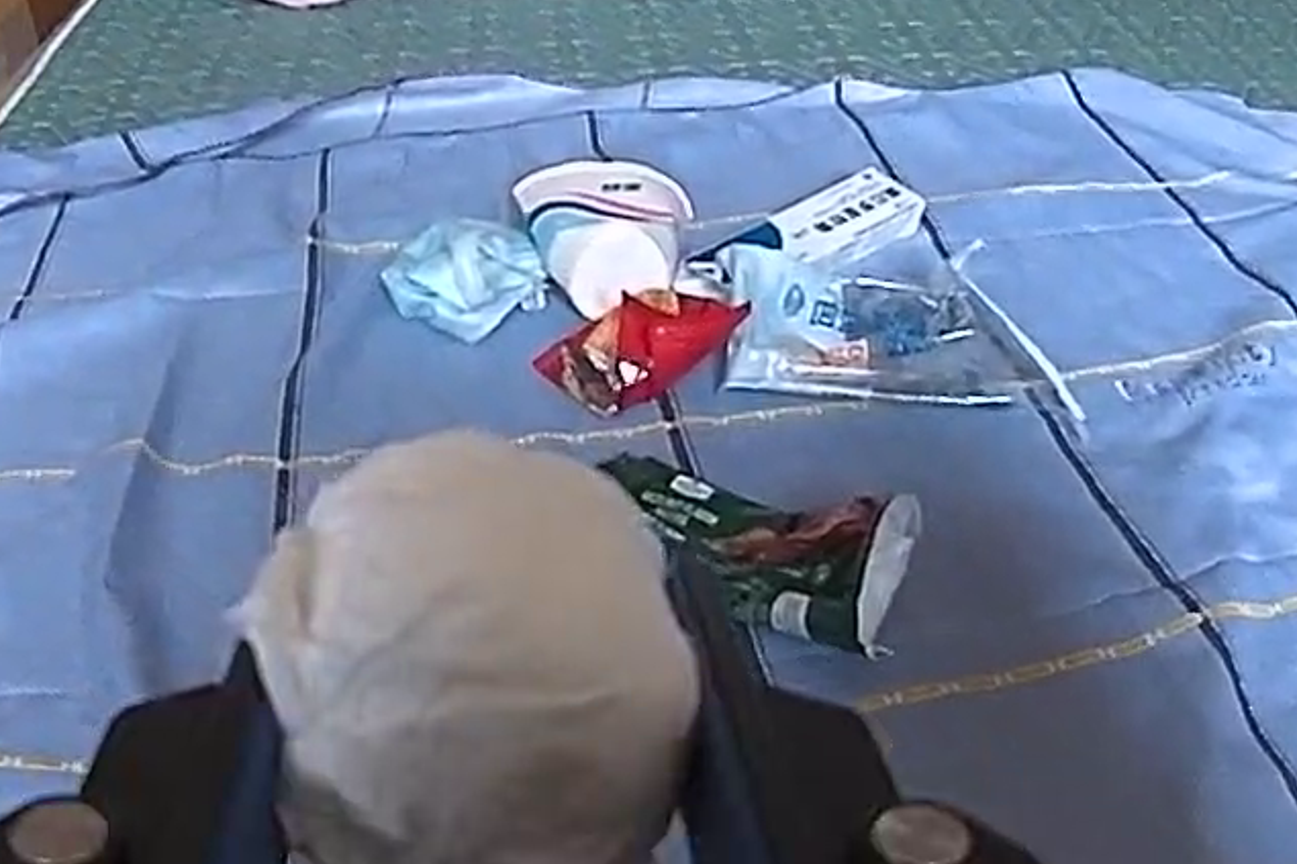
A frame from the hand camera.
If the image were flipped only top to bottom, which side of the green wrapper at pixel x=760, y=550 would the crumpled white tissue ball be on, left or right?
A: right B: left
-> B: left
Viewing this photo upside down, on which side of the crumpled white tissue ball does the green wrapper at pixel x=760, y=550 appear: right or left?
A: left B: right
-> A: left
